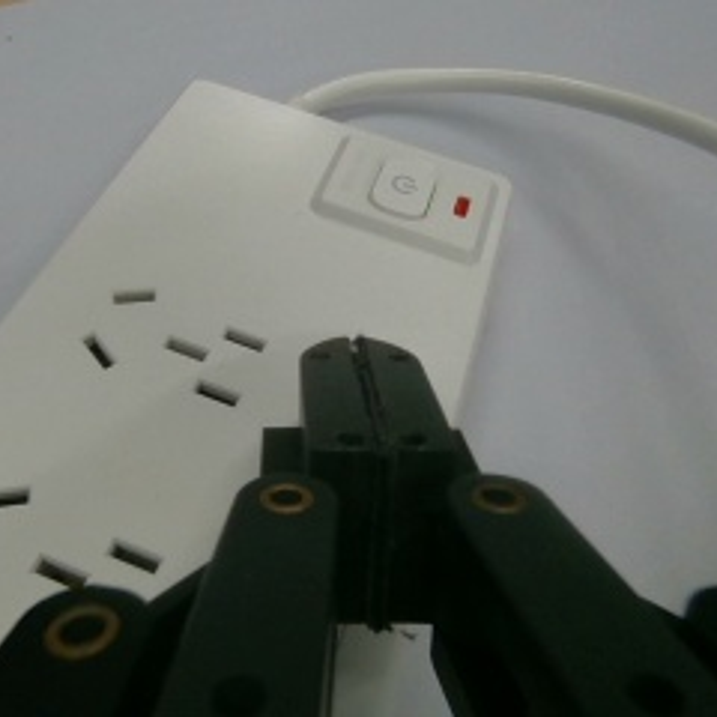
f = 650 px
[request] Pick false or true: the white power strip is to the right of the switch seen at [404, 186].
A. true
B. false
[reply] B. false
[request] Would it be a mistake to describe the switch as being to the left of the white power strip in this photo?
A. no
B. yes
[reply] B. yes
